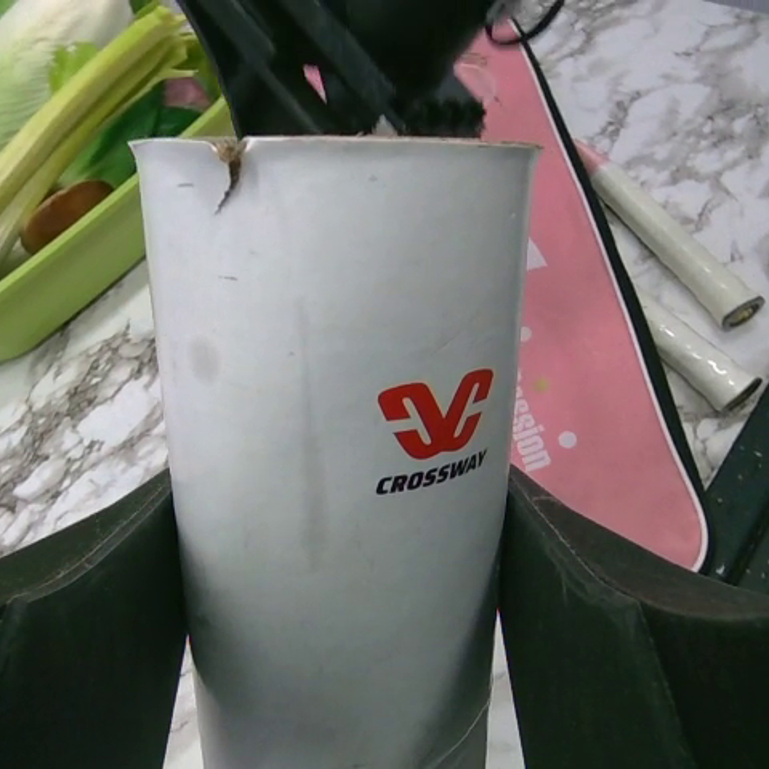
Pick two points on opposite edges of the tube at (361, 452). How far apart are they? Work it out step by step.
Actual size ≈ 5.6 cm
Endpoints: (170, 452), (508, 452)
Apparent size = 508 - 170 = 338 px
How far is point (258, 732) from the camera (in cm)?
10.6
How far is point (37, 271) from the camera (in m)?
0.448
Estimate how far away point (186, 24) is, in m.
0.457
